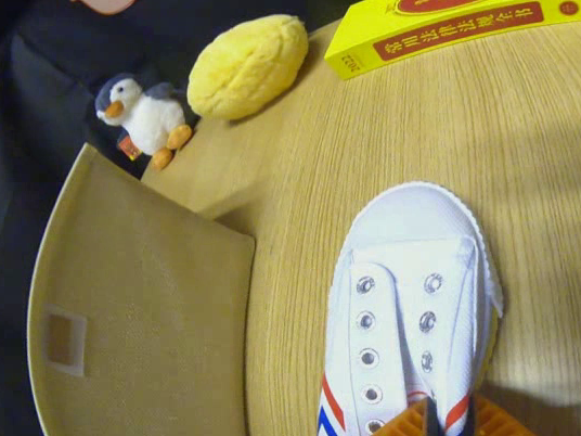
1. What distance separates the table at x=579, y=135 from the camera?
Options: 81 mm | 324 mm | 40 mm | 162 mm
162 mm
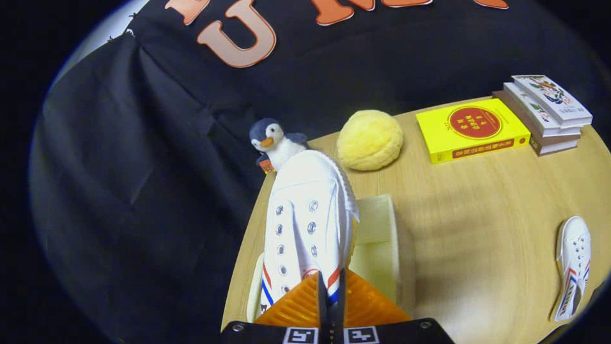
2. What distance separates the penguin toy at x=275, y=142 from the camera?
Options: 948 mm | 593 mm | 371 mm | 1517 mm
593 mm
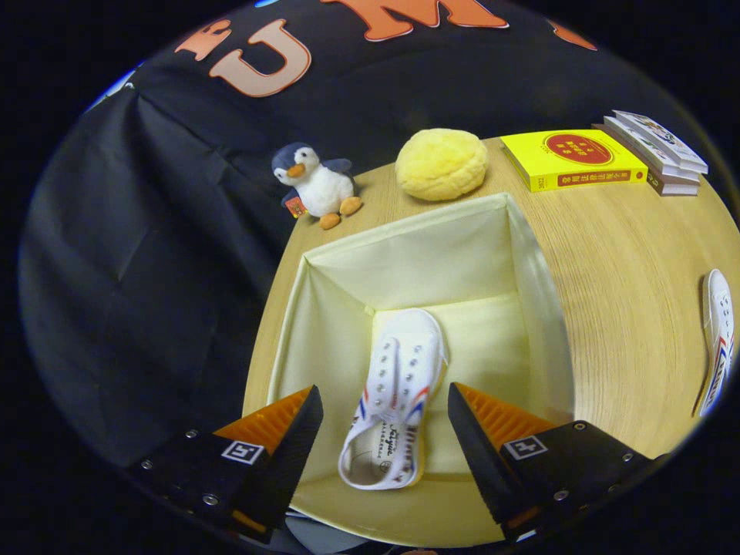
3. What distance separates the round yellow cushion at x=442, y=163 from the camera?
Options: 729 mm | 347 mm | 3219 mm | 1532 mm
347 mm
